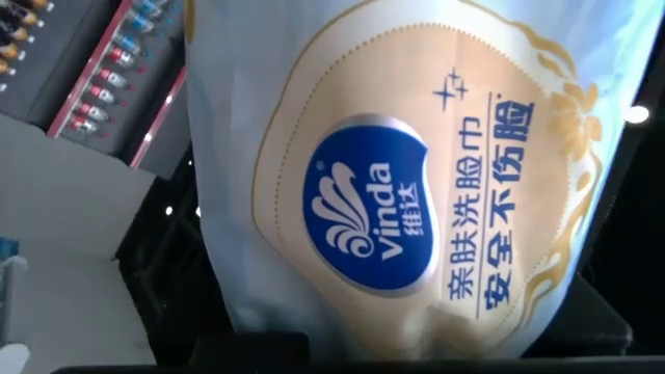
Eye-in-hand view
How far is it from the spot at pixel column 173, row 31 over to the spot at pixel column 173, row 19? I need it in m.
0.05 m
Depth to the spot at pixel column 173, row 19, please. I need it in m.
1.39 m or so.
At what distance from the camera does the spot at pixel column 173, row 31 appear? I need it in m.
1.40 m, roughly.
